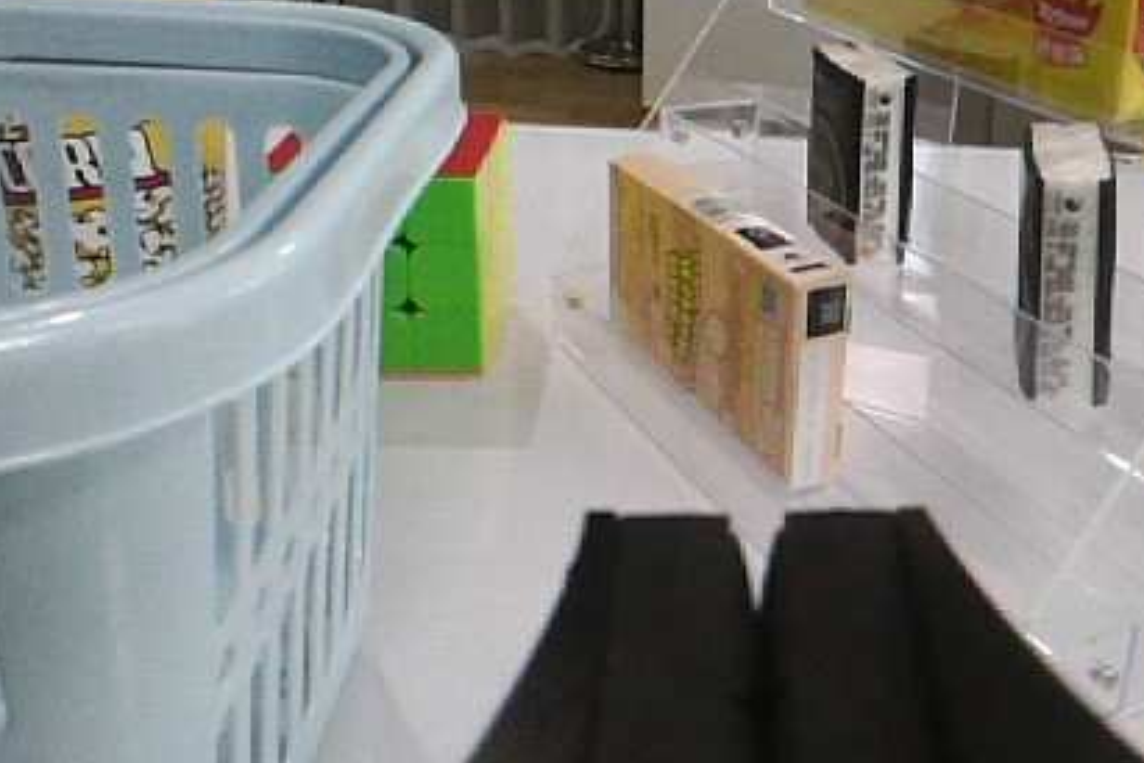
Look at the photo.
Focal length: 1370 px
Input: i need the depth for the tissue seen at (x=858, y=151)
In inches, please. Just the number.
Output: 19.6
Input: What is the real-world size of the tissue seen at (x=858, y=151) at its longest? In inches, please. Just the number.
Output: 3.1
